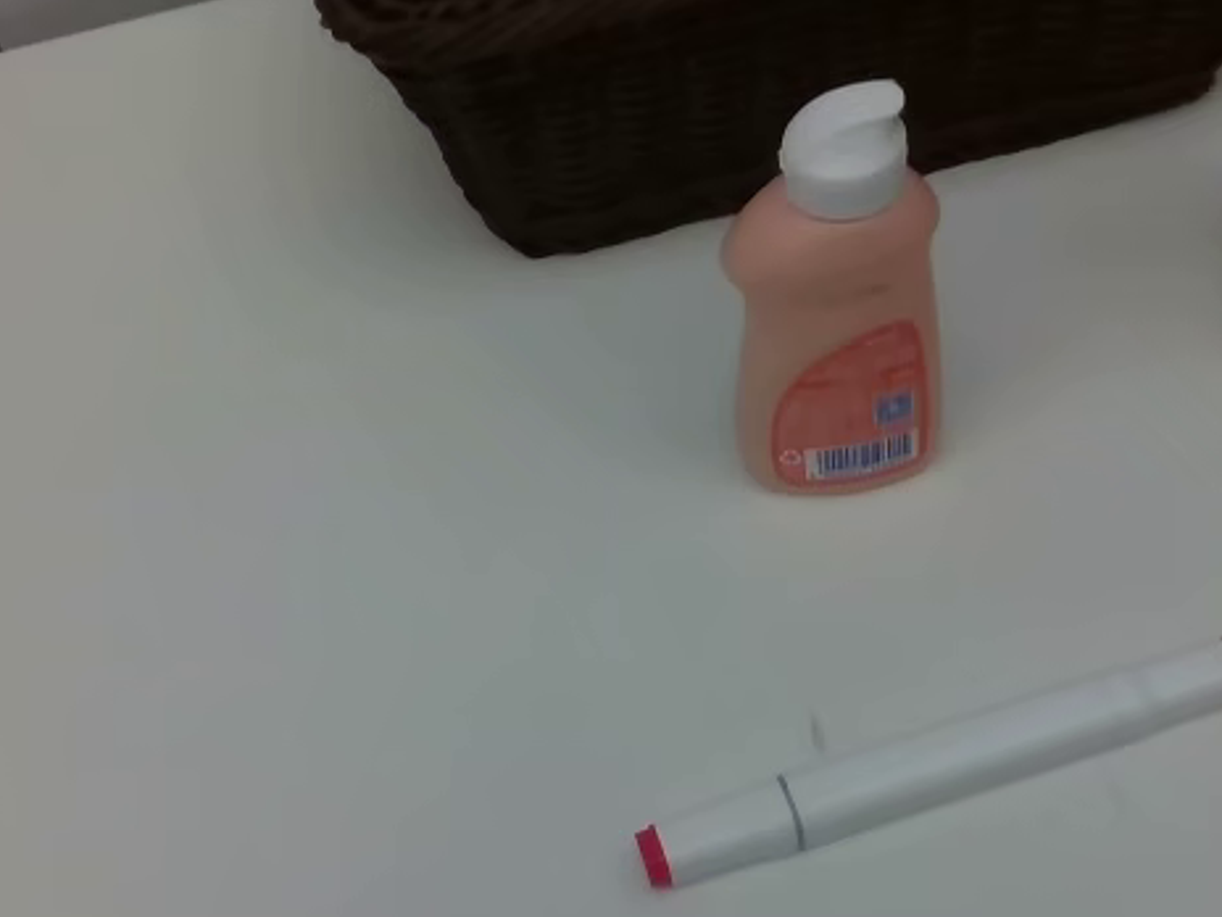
### To pick up the peach-pink bottle, how wide is it across? Report lengths in cm. Leave out the unit.
4.9

### Roughly how far is the dark basket at (x=699, y=96) from the marker at (x=949, y=757) in the actual scene? Report lengths in cm. Leave out the unit.
20.8

### Let me know the depth of the dark basket. Report lengths in cm. Leave out the unit.
46.4

